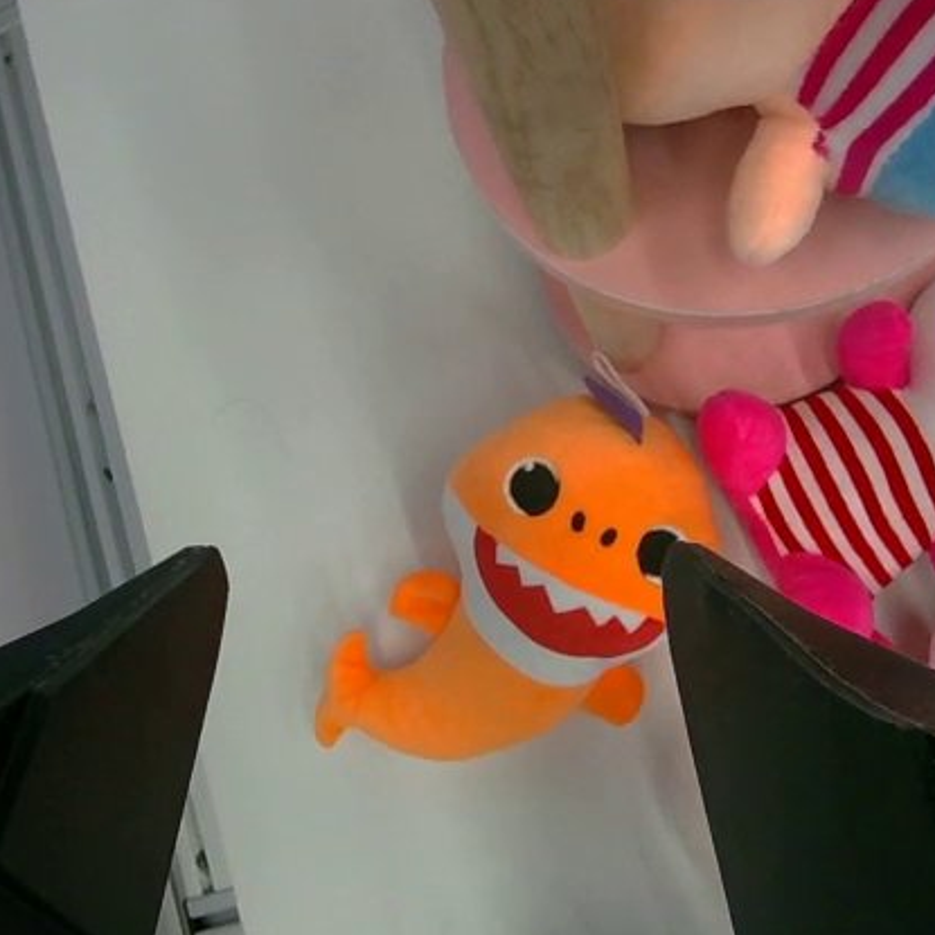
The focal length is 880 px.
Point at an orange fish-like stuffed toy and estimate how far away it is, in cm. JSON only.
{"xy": [566, 510], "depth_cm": 34.8}
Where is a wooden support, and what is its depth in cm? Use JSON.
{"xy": [526, 34], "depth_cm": 15.1}
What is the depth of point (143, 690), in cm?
11.0
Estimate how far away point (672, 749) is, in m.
0.419
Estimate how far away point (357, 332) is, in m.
0.488
